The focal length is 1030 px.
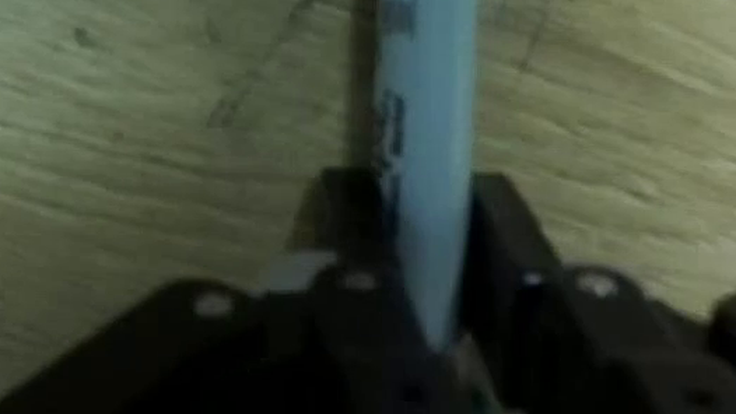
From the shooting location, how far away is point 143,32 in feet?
0.561

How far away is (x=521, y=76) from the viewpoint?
0.186 m

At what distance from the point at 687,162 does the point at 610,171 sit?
0.014 meters

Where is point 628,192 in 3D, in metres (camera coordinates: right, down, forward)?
(0.046, -0.003, 0.194)

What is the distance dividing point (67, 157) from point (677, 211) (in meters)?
0.110

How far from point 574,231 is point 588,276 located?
0.192 feet

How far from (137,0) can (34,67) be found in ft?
0.069

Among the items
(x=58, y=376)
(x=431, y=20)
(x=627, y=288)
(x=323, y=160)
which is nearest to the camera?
(x=58, y=376)

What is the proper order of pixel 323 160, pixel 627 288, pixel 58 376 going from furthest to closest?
pixel 323 160 → pixel 627 288 → pixel 58 376

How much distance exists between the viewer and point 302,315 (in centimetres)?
13.0

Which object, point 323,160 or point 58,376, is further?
point 323,160

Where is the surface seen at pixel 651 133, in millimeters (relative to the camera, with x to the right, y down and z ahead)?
(50, -13, 193)

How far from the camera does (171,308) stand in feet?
0.386

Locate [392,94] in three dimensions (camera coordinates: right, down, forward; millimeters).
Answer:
(3, -17, 159)

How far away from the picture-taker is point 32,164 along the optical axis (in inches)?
6.71

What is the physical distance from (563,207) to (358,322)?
0.267 ft

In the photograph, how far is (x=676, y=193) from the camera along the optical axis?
0.196 meters

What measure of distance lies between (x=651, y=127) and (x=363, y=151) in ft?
0.172

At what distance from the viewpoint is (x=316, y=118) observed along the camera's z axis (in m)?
0.179

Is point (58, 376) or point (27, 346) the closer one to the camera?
point (58, 376)

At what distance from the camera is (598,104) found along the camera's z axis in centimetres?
19.0

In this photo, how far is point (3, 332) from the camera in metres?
0.174
